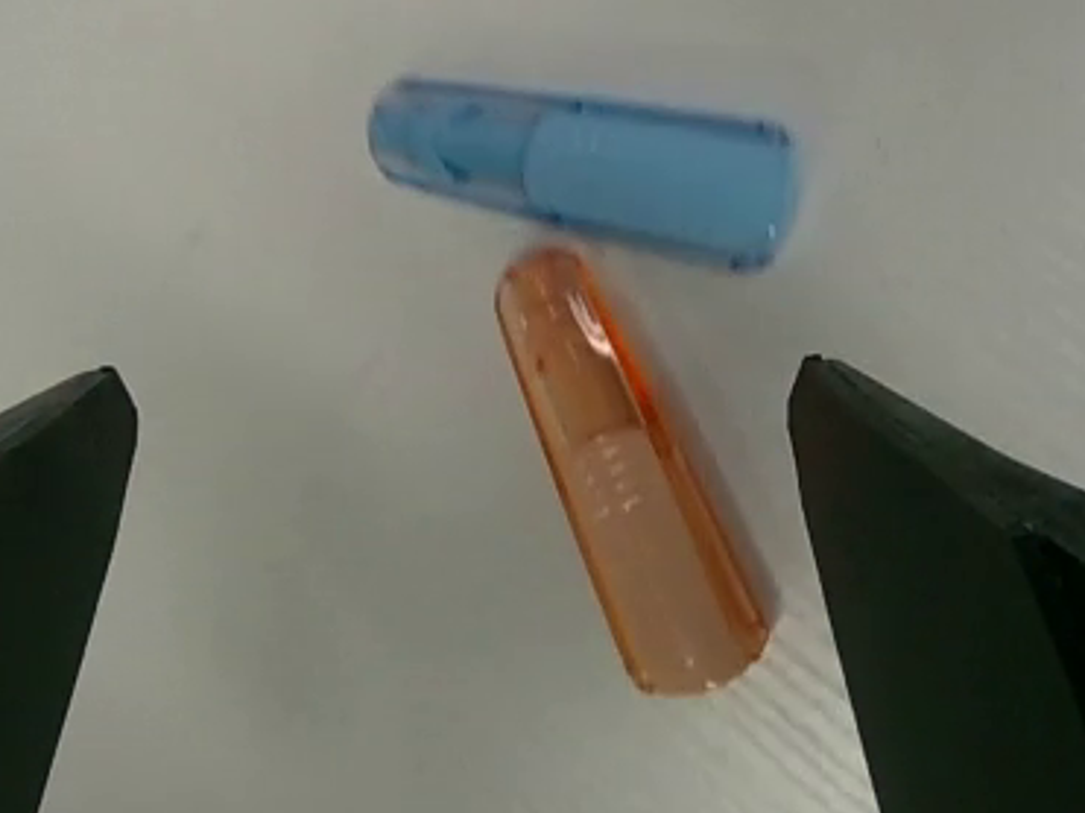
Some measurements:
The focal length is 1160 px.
From the image, the width of the short translucent blue marker is estimated at 1 inch.
In camera coordinates, the short translucent blue marker has a depth of 8 inches.
